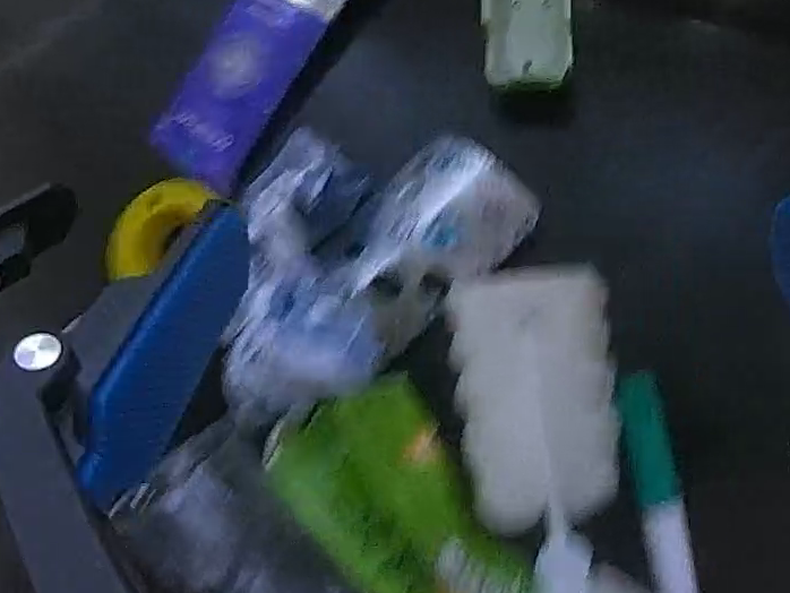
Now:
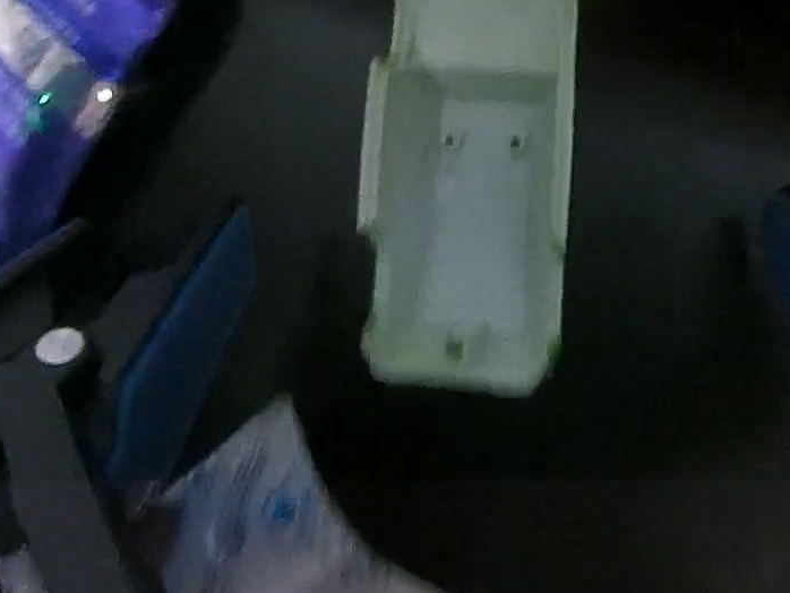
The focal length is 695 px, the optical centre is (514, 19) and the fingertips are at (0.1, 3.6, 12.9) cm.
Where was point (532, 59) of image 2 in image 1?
out of view
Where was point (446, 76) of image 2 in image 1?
out of view
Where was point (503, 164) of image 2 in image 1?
[539, 12]
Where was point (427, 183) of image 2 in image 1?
[508, 17]
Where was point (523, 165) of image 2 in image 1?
[549, 12]
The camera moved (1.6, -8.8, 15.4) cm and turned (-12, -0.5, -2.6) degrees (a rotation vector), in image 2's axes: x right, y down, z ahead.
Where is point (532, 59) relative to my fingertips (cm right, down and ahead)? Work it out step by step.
Match in image 1: out of view, so can't triangulate
Depth ≈ 11.7 cm
Right of the camera = (x - centre x) × depth / focal length = (532 - 514) × 11.7 / 695 = 0.3 cm
Down from the camera = (y - centre y) × depth / focal length = (59 - 19) × 11.7 / 695 = 0.7 cm
Offset = (right, down, depth) - fingertips = (0.3, 0.7, 11.7) - (0.1, 3.6, 12.9) = (0.2, -2.9, -1.2) cm
If I closed now, would that point be between the fingertips? no
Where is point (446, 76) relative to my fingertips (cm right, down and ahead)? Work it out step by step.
Match in image 1: out of view, so can't triangulate
Depth ≈ 11.8 cm
Right of the camera = (x - centre x) × depth / focal length = (446 - 514) × 11.8 / 695 = -1.2 cm
Down from the camera = (y - centre y) × depth / focal length = (76 - 19) × 11.8 / 695 = 1.0 cm
Offset = (right, down, depth) - fingertips = (-1.2, 1.0, 11.8) - (0.1, 3.6, 12.9) = (-1.3, -2.6, -1.1) cm
If I closed now, would that point be between the fingertips? no
